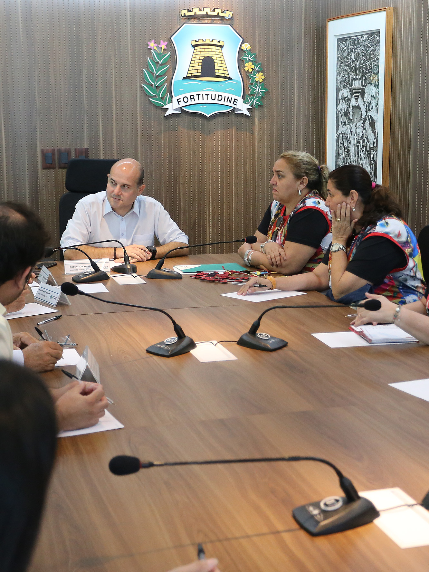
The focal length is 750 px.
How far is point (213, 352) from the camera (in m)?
2.469
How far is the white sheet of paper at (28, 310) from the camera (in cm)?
313.3
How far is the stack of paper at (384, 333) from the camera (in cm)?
259.4
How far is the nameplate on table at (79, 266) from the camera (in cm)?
415.2
